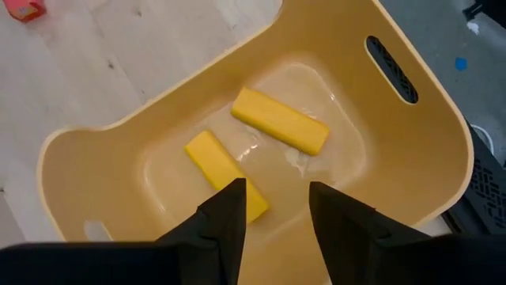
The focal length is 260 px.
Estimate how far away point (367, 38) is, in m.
0.148
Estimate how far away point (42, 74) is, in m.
0.220
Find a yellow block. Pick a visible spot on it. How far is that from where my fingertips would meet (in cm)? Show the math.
Where the fingertips would meet: pixel (279, 188), depth ≈ 10.9 cm
Yellow block: pixel (208, 153), depth ≈ 19.5 cm
Ahead = object depth - fingertip depth = 19.5 - 10.9 = 8.6 cm
Right of the fingertips ≈ -4.5 cm
Down from the fingertips ≈ -1.1 cm
Total distance = √(ahead² + right² + down²) = √(8.6² + (-4.5)² + (-1.1)²) = 9.8 cm
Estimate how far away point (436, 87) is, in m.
0.128
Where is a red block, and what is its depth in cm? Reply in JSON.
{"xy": [24, 14], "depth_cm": 21.6}
